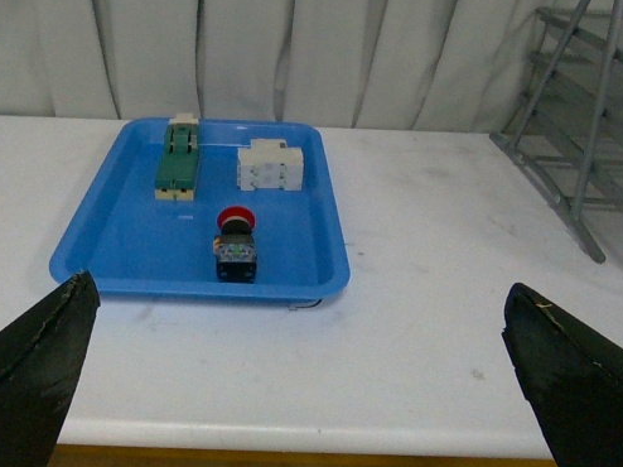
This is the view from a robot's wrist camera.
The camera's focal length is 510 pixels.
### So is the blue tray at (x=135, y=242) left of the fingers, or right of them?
left

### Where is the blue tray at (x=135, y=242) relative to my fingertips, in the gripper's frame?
12.0 cm left, then 24.6 cm down, then 32.8 cm forward

